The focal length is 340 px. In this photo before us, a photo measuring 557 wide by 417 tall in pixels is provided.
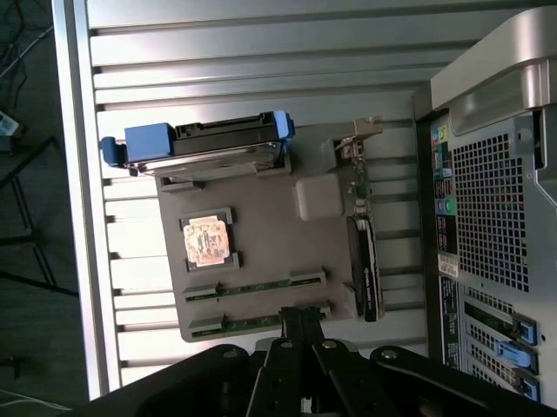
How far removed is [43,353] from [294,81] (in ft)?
4.468

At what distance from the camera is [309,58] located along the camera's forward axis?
0.364 meters

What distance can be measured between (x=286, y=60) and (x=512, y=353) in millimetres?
330

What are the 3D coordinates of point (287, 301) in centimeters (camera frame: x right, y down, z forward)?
(1.1, 9.3, 36.1)

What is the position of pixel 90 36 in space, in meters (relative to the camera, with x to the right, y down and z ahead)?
(-0.200, -0.189, 0.364)

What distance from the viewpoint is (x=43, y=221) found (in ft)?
3.894

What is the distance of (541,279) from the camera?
0.217 metres

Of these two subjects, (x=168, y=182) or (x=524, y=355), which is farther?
(x=168, y=182)

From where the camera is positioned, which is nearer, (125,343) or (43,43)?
(125,343)

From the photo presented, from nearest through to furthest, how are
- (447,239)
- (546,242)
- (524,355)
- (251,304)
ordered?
(546,242), (524,355), (447,239), (251,304)

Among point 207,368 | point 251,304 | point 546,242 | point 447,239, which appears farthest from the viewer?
point 251,304

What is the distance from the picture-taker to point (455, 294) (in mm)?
354

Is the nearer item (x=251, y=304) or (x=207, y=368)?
(x=207, y=368)

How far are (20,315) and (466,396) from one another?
151.2 cm

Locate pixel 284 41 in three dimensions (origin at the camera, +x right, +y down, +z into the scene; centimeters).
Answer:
(0.7, -18.3, 36.4)

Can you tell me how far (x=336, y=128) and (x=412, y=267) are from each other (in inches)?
6.74

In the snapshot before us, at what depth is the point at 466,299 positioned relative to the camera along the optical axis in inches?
13.41

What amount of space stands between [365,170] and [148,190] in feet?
0.747

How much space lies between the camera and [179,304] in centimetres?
36.3

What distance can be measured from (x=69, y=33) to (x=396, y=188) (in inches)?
15.26

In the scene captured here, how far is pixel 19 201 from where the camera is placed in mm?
1136

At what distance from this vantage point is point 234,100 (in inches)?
14.36

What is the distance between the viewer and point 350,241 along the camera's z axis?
32.1 centimetres
